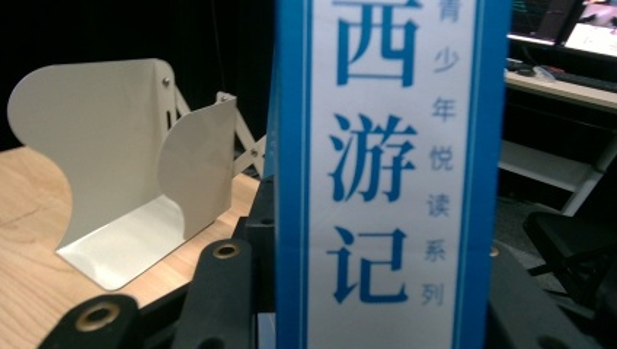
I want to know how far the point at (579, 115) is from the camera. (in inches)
55.5 inches
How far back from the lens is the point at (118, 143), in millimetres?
325 millimetres
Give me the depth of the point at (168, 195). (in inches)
10.7 inches
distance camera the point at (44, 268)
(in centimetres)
28.8 centimetres
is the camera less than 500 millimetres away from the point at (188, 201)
yes
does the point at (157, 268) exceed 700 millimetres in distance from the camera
no
